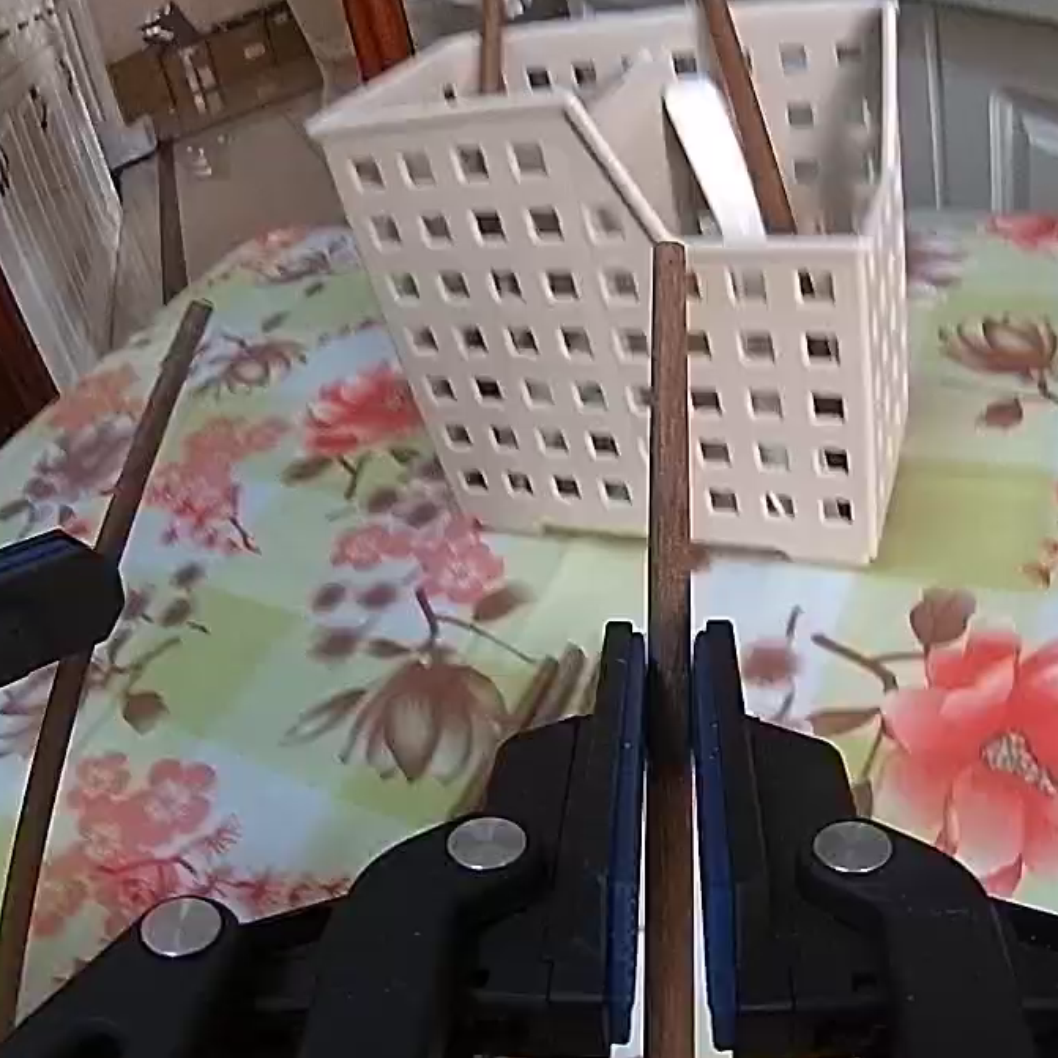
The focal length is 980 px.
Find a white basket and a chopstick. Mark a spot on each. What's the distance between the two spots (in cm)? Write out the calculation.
White basket: pixel (505, 219), depth ≈ 24.6 cm
Chopstick: pixel (768, 199), depth ≈ 27.3 cm
Gap in the image plane ≈ 7.2 cm
Depth gap = 27.3 − 24.6 = 2.7 cm
Distance = √(gap in the image plane² + depth gap²) = √(7.2² + 2.7²) = 7.7 cm
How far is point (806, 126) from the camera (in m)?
0.284
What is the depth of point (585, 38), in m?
0.289
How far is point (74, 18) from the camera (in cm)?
403.3
